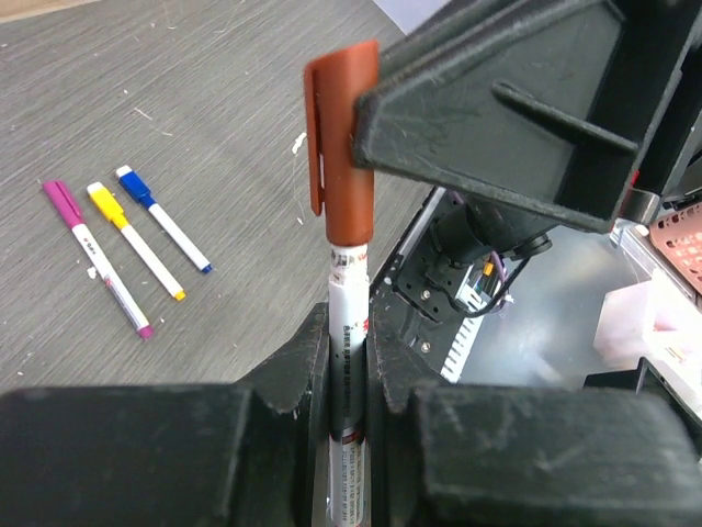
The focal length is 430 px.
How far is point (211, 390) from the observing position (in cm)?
3.7

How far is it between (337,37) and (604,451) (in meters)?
0.590

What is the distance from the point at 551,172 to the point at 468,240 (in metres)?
0.339

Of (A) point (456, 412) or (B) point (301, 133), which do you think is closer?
(A) point (456, 412)

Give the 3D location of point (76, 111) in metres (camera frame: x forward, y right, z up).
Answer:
(0.357, -0.231, 0.129)

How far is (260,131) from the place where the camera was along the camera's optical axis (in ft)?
1.439

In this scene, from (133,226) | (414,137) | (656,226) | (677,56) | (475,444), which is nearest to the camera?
(475,444)

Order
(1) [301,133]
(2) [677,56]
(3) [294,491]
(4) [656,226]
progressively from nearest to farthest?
(3) [294,491] → (2) [677,56] → (1) [301,133] → (4) [656,226]

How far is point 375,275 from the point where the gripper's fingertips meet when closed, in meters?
0.303

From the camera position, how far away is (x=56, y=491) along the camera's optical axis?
3.0 centimetres

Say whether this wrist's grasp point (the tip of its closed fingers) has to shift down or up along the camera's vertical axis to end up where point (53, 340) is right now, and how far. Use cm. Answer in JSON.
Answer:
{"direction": "down", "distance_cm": 3.6}

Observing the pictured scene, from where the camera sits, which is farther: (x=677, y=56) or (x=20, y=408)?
(x=677, y=56)

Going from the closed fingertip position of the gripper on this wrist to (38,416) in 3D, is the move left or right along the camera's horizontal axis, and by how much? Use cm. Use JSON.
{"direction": "left", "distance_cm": 2.2}

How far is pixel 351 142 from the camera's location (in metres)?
0.087

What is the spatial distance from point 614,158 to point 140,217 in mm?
344

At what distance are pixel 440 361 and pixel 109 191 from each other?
0.349m

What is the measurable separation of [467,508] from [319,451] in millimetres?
80

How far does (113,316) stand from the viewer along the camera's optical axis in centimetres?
32.2

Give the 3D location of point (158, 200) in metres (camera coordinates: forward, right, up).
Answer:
(0.367, -0.166, 0.056)

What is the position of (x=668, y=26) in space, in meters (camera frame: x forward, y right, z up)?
(0.108, 0.080, 0.060)

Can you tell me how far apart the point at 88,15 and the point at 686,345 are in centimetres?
83.4

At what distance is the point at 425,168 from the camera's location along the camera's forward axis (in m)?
0.091

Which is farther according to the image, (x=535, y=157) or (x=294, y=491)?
(x=535, y=157)

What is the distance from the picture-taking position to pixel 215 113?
420mm

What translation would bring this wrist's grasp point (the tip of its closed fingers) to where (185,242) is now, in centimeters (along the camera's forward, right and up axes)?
(20.9, -13.6, 3.6)

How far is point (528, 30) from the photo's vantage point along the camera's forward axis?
9.3 centimetres

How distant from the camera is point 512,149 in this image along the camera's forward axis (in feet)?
0.345
